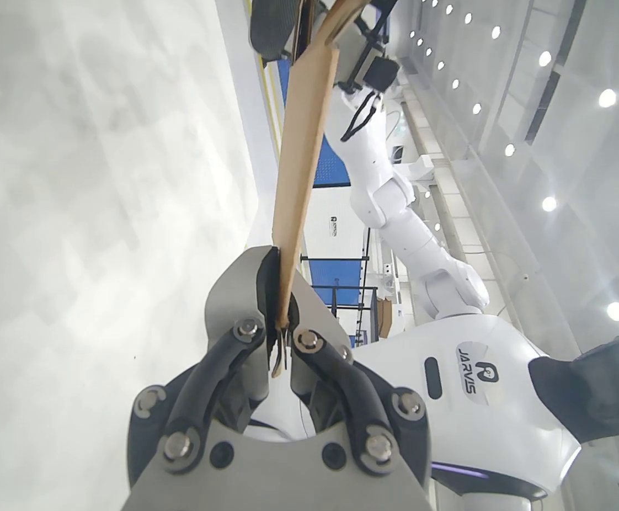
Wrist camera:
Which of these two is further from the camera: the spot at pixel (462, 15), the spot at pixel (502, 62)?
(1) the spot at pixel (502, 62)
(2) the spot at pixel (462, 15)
(2)

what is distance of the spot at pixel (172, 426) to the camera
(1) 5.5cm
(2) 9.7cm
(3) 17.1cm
(1)

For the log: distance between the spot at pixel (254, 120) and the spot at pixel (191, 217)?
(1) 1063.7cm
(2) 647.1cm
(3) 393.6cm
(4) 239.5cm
(4)

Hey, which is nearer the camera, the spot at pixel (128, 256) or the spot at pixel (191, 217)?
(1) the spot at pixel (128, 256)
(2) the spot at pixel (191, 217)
(1)

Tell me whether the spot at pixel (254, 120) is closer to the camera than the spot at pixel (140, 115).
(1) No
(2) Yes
(1)

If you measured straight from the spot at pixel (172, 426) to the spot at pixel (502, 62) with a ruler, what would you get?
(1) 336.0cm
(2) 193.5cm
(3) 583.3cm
(3)

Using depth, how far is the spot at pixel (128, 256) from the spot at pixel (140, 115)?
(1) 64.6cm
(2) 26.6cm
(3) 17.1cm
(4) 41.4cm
(3)

